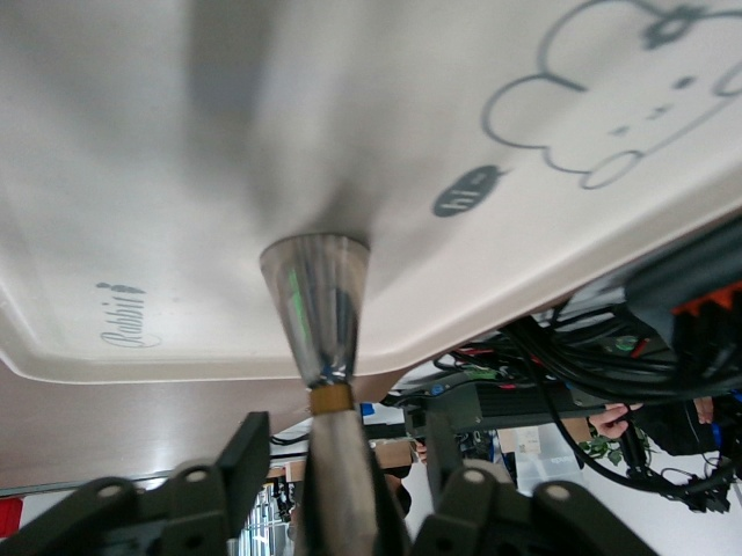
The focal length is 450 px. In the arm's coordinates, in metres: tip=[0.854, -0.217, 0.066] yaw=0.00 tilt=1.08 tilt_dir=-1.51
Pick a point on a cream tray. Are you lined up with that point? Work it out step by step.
Cream tray: pixel (174, 174)
Going straight down, the gripper lands at: (327, 281)
Offset right in the picture ≈ -0.030 m
Offset up in the picture ≈ 0.082 m
Picture right, in the arm's axes = (cos(yaw), sin(yaw)) = (cos(0.00), sin(0.00)) = (1.000, 0.000)
Picture up, in the arm's axes = (-sin(yaw), cos(yaw)) = (0.000, 1.000)
Move = offset right × picture right + offset up × picture up = -0.030 × (1.000, 0.000) + 0.082 × (0.000, 1.000) = (-0.030, 0.082) m
Goal = tip + move = (0.854, -0.217) + (-0.030, 0.082) = (0.824, -0.135) m
Length of the move = √((-0.030)² + 0.082²) = 0.087 m
Lined up (within 0.02 m)? 0.087 ≥ 0.02, so no
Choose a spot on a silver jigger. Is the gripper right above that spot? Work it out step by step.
Silver jigger: pixel (315, 307)
Going straight down, the gripper lands at: (327, 281)
Offset right in the picture ≈ -0.002 m
Offset up in the picture ≈ 0.035 m, after correcting for the viewing angle (in raw pixels, the point is below the landing spot)
Picture right, in the arm's axes = (cos(yaw), sin(yaw)) = (cos(0.00), sin(0.00)) = (1.000, 0.000)
Picture up, in the arm's axes = (-sin(yaw), cos(yaw)) = (0.000, 1.000)
Move = offset right × picture right + offset up × picture up = -0.002 × (1.000, 0.000) + 0.035 × (0.000, 1.000) = (-0.002, 0.035) m
Goal = tip + move = (0.854, -0.217) + (-0.002, 0.035) = (0.852, -0.182) m
Length of the move = √((-0.002)² + 0.035²) = 0.035 m
Lined up (within 0.02 m)? 0.035 ≥ 0.02, so no
